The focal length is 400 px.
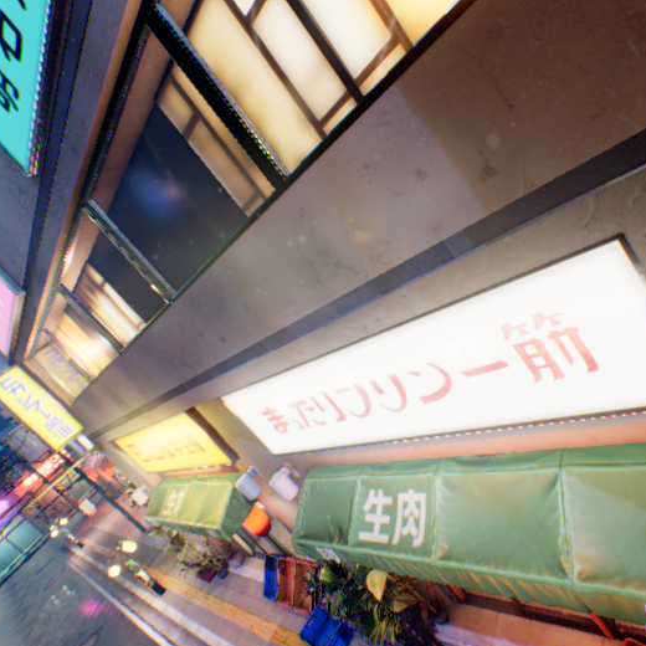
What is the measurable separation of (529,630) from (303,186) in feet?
22.8

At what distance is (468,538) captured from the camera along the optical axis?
3770 mm

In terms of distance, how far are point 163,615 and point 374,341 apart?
14612mm

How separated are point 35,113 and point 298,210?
298 centimetres

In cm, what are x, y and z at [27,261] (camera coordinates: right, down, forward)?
(-471, -100, 667)

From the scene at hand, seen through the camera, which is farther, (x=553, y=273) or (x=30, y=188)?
(x=30, y=188)

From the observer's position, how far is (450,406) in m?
3.67

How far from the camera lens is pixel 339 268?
127 inches

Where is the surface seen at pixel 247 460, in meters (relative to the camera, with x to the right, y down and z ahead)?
(-1.40, 2.60, 7.69)

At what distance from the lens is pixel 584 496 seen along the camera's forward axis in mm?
3095

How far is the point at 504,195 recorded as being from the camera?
2.23 m

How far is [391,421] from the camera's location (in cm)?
429

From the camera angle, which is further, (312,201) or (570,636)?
(570,636)

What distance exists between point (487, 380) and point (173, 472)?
33.5 feet

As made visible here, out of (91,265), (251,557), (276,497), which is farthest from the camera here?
(251,557)

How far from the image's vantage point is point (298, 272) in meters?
3.52

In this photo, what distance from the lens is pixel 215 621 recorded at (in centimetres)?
1096

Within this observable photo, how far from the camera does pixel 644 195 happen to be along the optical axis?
188cm

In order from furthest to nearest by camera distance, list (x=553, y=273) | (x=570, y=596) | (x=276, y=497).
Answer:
(x=276, y=497)
(x=570, y=596)
(x=553, y=273)

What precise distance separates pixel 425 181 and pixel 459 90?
53 centimetres

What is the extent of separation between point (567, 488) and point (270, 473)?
17.8 ft

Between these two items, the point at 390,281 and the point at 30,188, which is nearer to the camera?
the point at 390,281

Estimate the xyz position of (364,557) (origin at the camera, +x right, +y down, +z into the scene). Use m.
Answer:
(0.50, 2.73, 4.67)
